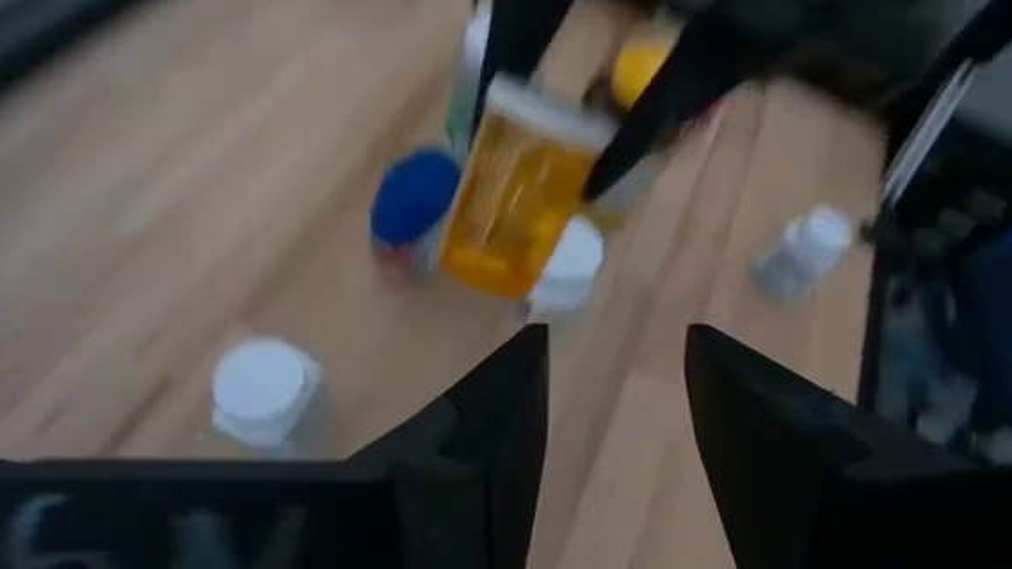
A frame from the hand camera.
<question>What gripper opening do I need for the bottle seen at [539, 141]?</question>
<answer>roughly 0.038 metres</answer>
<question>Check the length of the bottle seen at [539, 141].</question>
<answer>roughly 0.068 metres</answer>
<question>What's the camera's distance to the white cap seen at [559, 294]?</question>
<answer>roughly 0.333 metres</answer>
